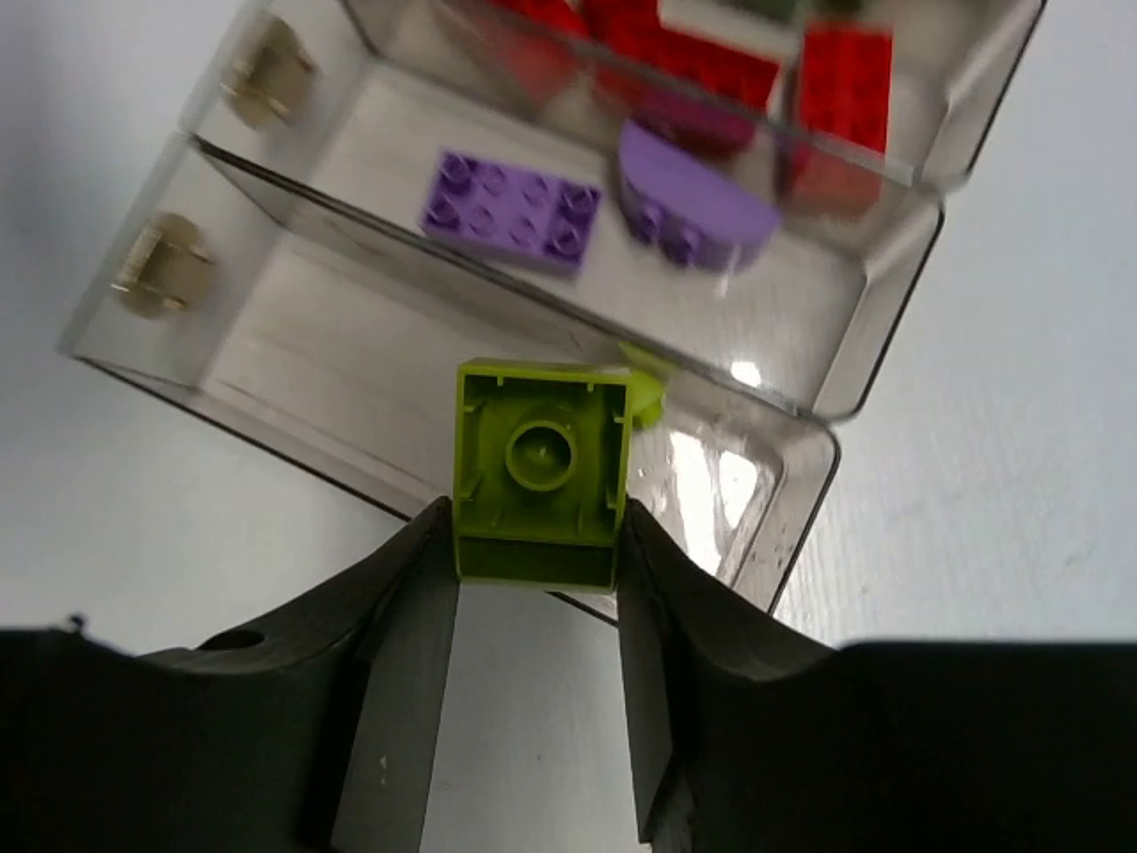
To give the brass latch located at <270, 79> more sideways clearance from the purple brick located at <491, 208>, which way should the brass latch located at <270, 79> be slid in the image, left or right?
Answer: Left
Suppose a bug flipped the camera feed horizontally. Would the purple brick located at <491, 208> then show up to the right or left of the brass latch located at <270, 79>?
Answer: Left
